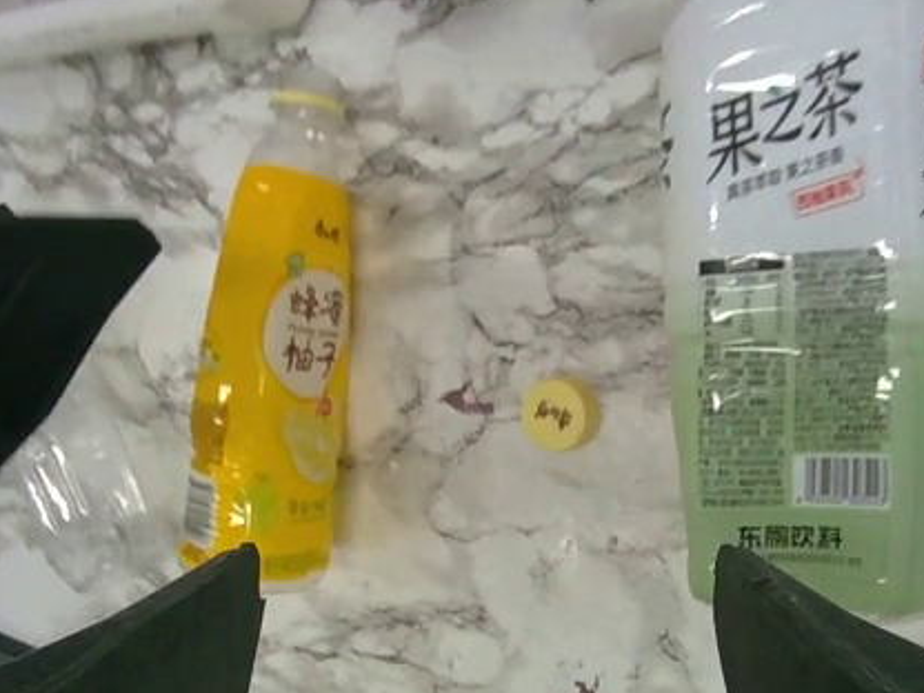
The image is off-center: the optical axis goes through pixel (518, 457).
I'm trying to figure out where the bottle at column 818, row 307 is compared to the tips of the gripper fingers. Can you give me x, y, z in mm? The axes follow the camera: x forward, y left, z up.
(76, -84, 58)

